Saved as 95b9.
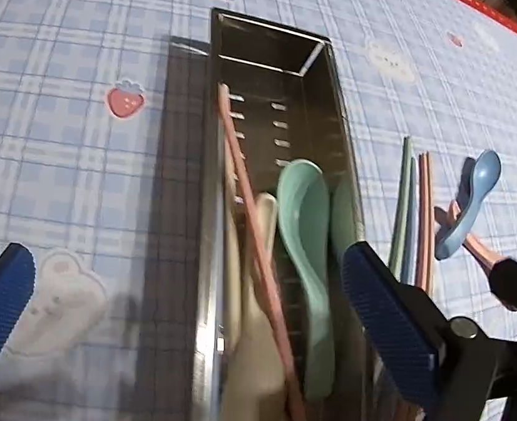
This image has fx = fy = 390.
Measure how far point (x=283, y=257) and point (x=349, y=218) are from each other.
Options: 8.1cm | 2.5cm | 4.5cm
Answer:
4.5cm
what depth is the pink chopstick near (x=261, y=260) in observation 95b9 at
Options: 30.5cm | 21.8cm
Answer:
21.8cm
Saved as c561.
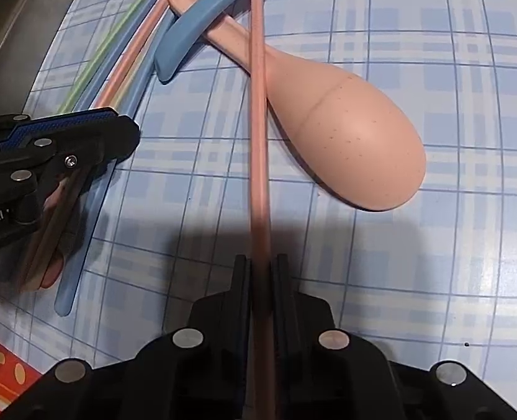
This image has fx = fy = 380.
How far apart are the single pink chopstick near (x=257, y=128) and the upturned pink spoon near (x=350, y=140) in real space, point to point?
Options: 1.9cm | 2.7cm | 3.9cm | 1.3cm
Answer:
3.9cm
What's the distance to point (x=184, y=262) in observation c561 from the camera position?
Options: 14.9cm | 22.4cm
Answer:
14.9cm
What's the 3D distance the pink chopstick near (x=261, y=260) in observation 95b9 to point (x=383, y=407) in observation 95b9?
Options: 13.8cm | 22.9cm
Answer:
13.8cm
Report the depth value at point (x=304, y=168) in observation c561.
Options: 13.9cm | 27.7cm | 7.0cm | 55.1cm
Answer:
13.9cm
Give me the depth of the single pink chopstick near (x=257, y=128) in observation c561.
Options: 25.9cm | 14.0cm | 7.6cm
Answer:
14.0cm
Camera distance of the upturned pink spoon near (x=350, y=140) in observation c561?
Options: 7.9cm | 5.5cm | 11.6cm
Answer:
11.6cm
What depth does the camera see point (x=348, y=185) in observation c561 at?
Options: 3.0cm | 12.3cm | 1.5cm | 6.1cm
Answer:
12.3cm
